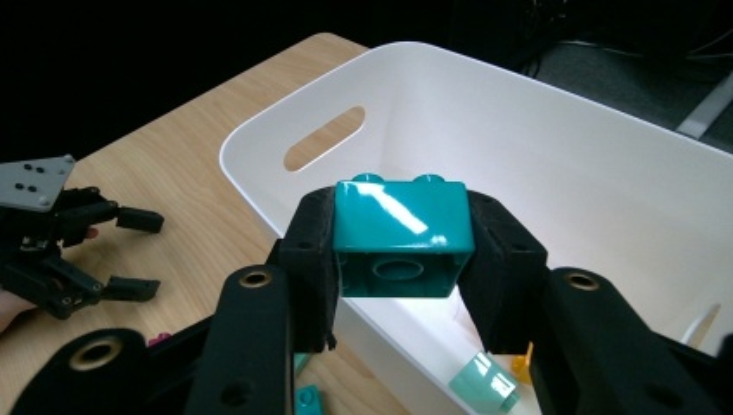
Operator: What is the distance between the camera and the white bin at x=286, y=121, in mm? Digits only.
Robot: 266
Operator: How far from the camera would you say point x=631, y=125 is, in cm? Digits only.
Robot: 20.6
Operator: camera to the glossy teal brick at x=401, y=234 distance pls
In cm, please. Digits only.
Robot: 9.1
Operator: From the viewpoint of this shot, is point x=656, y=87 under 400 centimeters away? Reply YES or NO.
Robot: YES.
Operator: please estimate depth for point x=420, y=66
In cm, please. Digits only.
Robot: 29.4
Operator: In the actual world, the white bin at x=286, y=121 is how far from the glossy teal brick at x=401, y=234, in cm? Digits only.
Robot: 19.8
